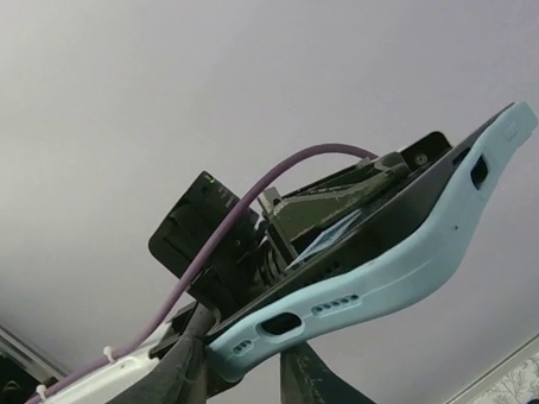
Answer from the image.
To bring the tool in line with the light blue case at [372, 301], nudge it right.
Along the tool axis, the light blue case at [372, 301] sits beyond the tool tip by 1.2 centimetres.
